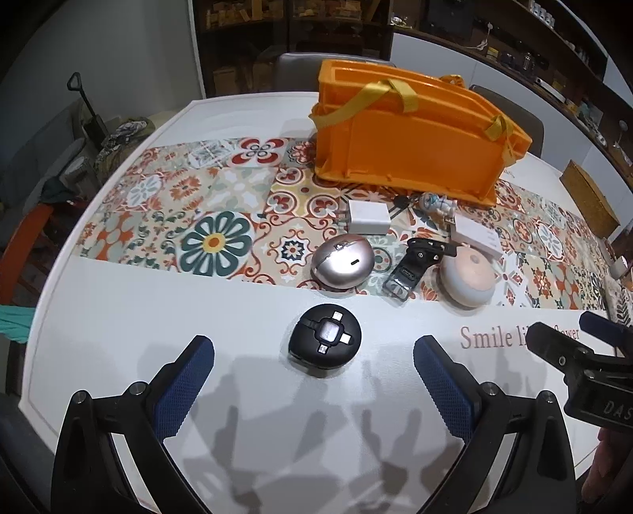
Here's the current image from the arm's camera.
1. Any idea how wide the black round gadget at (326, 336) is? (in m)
0.053m
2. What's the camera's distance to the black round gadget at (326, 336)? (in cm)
18.5cm
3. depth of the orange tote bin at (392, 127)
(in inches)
9.2in
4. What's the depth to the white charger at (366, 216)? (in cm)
25.8cm
